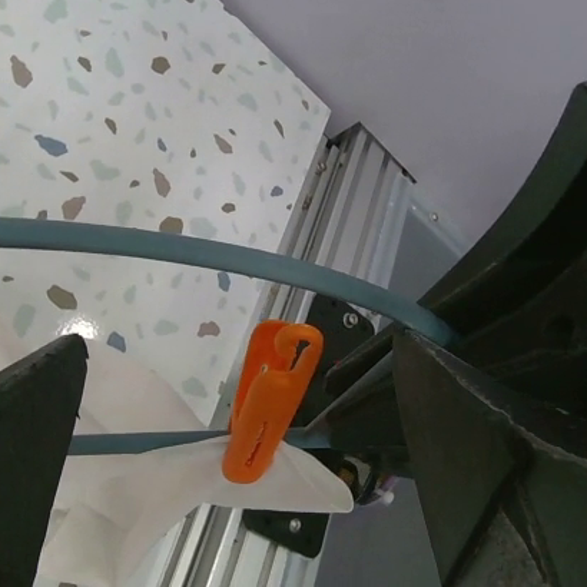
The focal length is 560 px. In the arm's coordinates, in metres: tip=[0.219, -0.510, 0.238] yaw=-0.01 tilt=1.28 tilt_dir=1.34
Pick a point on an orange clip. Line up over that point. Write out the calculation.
Orange clip: pixel (272, 380)
Going straight down, the gripper lands at: (14, 403)
Error right in the picture ≈ 0.015 m
Error up in the picture ≈ -0.008 m (measured parallel to the ground, though from here the point appears above the landing spot)
Picture right, in the arm's axes = (cos(yaw), sin(yaw)) = (cos(-0.01), sin(-0.01)) = (1.000, -0.010)
Picture up, in the arm's axes = (-sin(yaw), cos(yaw)) = (0.010, 1.000)
Move = error right × picture right + error up × picture up = 0.015 × (1.000, -0.010) + (-0.008) × (0.010, 1.000) = (0.015, -0.008) m
New position = tip + move = (0.219, -0.510) + (0.015, -0.008) = (0.234, -0.518) m
Length of the move = √(0.015² + (-0.008)²) = 0.017 m
Lined up before the move (within 0.02 m)? 0.017 < 0.02, so yes
